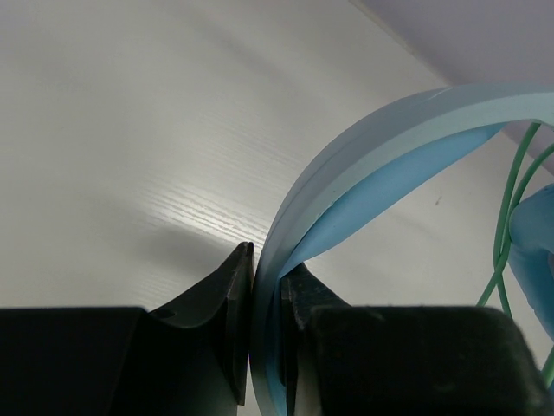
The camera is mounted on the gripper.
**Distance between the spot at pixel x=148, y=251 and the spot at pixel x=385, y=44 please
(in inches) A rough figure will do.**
I get 16 inches.

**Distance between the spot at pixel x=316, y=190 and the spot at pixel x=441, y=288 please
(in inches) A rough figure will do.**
I get 16 inches.

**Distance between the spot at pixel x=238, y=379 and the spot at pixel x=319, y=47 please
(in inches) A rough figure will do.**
I get 15 inches.

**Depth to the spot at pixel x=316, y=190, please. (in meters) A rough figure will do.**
About 0.09 meters.

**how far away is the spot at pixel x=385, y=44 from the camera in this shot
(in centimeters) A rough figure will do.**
About 45 centimeters from the camera.

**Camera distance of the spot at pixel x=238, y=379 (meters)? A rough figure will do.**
Roughly 0.09 meters.

